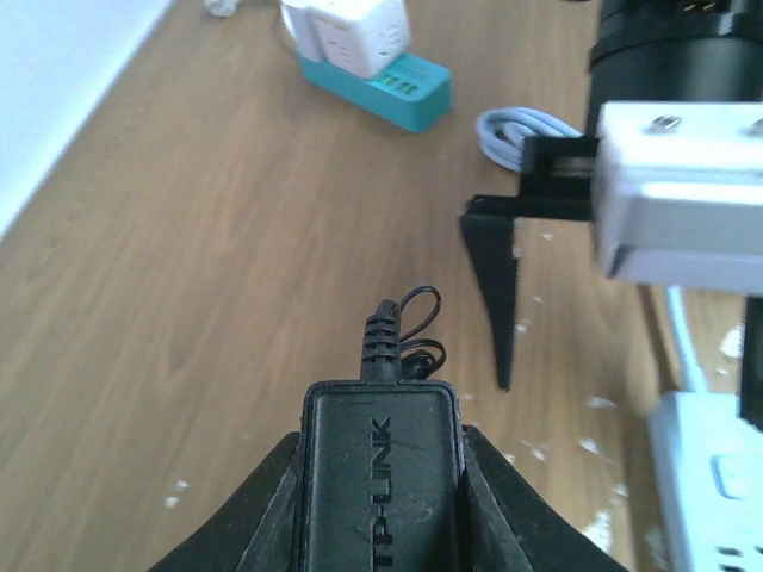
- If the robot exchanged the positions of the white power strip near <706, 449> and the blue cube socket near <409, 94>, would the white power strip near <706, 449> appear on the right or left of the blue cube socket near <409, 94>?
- left
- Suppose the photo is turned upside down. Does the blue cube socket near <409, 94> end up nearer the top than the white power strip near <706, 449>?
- no
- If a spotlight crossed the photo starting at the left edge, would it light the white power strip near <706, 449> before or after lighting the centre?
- after
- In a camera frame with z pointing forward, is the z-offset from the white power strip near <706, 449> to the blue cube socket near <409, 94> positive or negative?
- positive
